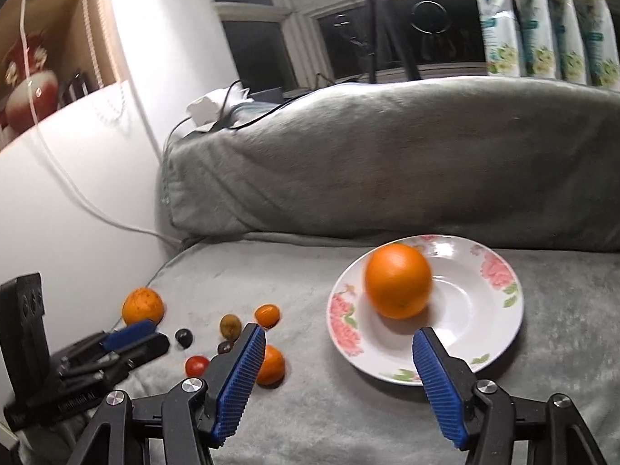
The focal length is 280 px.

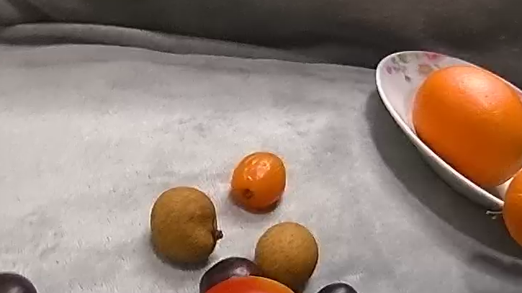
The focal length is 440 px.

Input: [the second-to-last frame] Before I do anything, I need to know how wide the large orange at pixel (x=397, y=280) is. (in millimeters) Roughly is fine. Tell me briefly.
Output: Maybe 59 mm.
